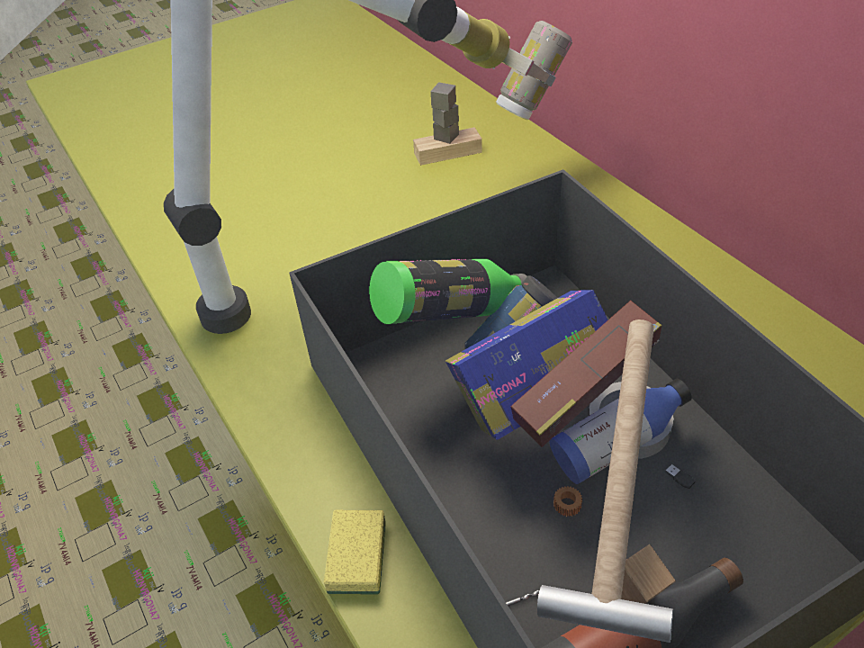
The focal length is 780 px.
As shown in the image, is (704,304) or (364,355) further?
(364,355)

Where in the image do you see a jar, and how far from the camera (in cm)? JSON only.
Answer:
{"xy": [544, 55], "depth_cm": 113.2}

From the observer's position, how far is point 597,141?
4.720 ft

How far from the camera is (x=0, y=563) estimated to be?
1819mm

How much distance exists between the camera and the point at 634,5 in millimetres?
1220

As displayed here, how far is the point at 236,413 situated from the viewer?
3.299 ft

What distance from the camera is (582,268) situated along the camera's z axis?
3.617ft

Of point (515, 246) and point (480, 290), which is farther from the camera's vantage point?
point (515, 246)

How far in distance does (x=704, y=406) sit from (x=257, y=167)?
873mm

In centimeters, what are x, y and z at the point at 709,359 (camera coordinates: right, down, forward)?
(32.8, 4.2, 91.9)

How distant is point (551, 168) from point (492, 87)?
39.1cm

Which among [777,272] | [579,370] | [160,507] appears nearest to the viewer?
[579,370]

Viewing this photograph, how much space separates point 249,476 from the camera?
1.956 metres

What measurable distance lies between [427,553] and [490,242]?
44.0 cm

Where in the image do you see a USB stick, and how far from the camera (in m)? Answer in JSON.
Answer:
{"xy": [680, 476], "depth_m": 0.895}

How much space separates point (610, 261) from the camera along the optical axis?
1.031 m

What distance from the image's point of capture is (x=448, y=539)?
712mm

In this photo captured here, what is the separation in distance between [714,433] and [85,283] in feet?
7.066

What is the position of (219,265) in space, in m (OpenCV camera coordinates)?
(-0.286, -0.079, 1.046)
